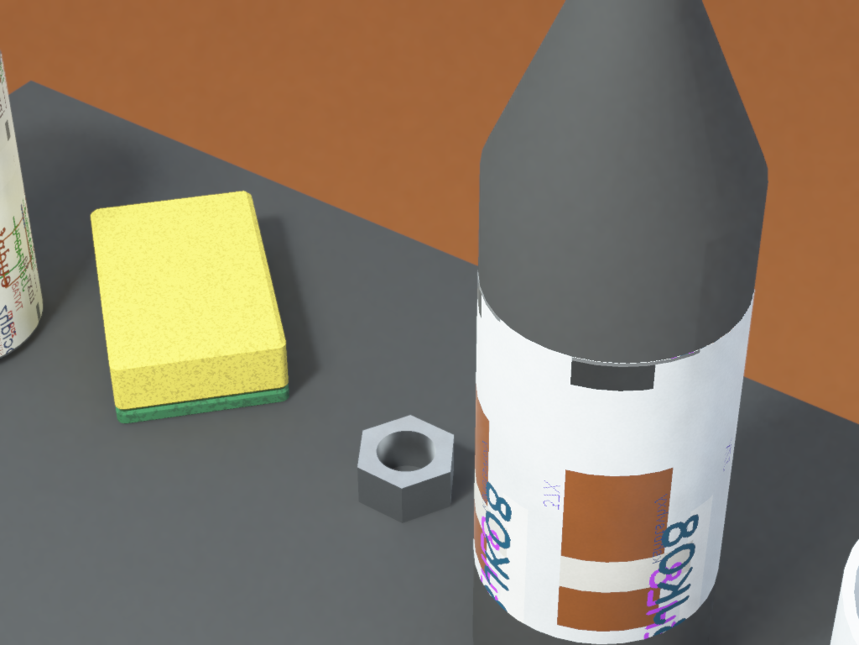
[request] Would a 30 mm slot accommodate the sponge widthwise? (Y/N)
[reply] N
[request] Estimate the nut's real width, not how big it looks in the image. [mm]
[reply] 33
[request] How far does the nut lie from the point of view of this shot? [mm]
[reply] 668
